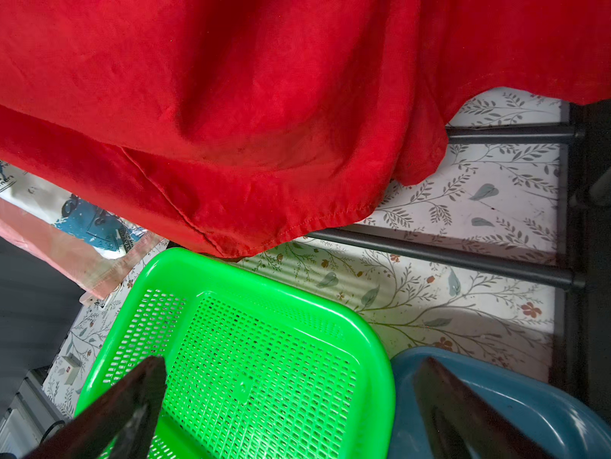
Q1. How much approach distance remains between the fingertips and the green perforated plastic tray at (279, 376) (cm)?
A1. Roughly 15.7 centimetres ahead of the tips.

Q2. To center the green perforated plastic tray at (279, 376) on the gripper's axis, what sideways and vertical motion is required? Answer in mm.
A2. Go 19 millimetres left and 229 millimetres down.

